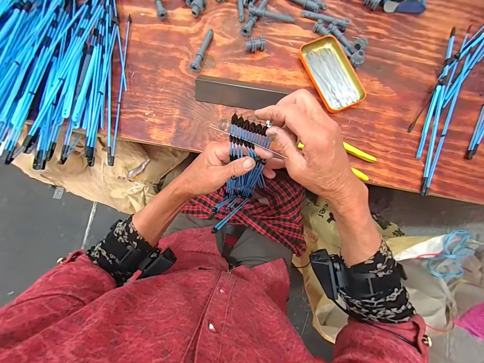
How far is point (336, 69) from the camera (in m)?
0.41
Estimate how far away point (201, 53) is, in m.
0.41
